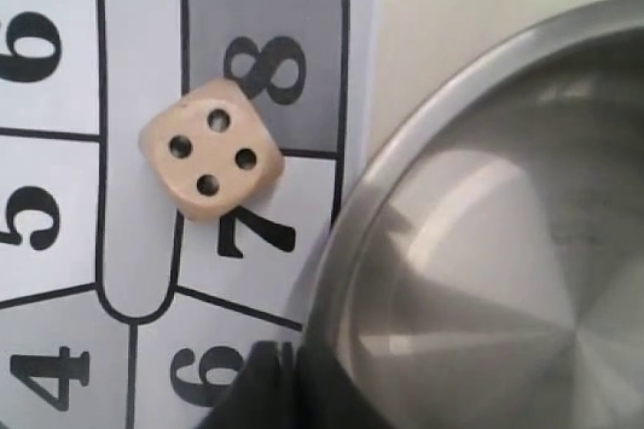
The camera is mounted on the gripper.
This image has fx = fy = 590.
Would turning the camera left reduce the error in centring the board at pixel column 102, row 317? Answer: yes
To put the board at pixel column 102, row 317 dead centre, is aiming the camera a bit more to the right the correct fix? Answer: no
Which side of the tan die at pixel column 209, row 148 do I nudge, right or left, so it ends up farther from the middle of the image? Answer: right
